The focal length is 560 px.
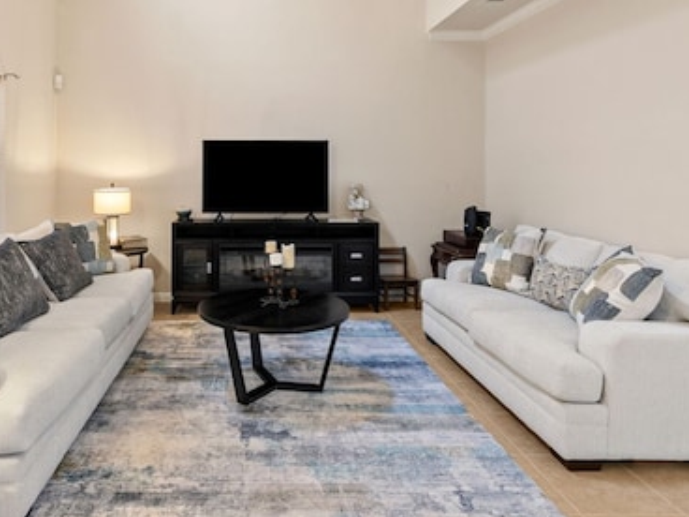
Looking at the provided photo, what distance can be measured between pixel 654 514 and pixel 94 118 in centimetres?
510

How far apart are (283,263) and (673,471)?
6.95 ft

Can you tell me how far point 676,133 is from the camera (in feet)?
11.2

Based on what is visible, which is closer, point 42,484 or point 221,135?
point 42,484

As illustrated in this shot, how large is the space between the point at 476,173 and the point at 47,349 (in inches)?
181

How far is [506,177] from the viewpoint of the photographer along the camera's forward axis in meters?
5.49

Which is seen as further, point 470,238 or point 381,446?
point 470,238

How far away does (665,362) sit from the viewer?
275 cm

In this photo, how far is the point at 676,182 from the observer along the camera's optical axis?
3429 mm

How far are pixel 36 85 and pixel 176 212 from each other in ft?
5.77

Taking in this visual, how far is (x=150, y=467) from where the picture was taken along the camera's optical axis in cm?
244

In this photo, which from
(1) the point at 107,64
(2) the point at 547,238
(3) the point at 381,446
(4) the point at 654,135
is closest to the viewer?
(3) the point at 381,446

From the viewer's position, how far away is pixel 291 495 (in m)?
2.33

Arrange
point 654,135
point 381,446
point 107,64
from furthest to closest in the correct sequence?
point 107,64 > point 654,135 > point 381,446

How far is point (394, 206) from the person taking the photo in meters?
5.80

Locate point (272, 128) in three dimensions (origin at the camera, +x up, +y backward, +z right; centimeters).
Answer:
(132, -547, -74)

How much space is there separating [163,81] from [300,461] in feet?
13.3

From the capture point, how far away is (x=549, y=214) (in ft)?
15.7

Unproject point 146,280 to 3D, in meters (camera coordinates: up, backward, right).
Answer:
(-0.17, -4.18, -1.55)

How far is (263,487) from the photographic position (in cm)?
237

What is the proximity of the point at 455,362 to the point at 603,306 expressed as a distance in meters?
1.25

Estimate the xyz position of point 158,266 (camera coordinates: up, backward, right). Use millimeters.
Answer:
(-86, -5469, -1908)

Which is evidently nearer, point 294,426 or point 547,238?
point 294,426
